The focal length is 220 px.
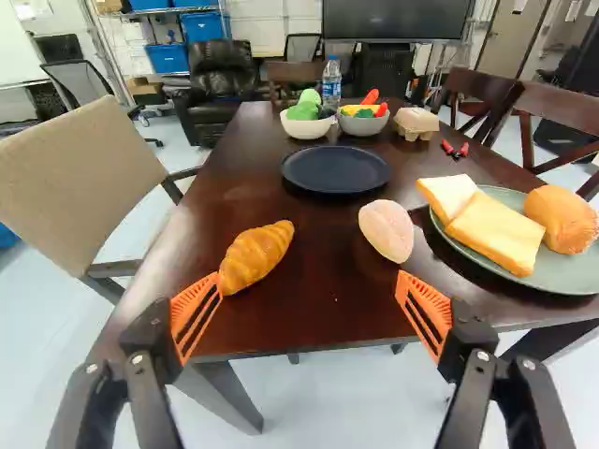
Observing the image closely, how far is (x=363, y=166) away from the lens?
1.806 ft

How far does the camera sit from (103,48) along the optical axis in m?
2.949

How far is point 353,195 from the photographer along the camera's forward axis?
0.460 metres

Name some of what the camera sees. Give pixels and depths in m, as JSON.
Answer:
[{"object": "croissant", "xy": [255, 253], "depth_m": 0.283}, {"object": "dark plate", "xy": [335, 170], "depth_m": 0.532}, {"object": "desk", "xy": [314, 305], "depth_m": 0.271}, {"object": "chair", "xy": [84, 178], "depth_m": 0.499}]

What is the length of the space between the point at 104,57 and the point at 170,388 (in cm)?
444.0

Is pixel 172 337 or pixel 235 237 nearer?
pixel 172 337

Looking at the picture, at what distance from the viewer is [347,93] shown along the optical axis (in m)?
3.291

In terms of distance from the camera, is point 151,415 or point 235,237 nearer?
point 151,415

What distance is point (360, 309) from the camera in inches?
10.53

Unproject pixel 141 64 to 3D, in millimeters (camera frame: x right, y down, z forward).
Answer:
(-2080, -2118, 2712)

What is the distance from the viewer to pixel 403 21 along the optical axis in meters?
2.621

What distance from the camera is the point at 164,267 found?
31.5 cm

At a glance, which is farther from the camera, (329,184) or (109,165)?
(109,165)

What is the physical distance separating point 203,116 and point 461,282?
2675mm

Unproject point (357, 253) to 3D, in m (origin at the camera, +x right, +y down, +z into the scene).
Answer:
(0.075, 0.031, 0.336)

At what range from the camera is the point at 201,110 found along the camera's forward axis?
2.236 meters

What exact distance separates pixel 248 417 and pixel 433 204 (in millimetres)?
647

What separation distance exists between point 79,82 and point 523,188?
2.961 m
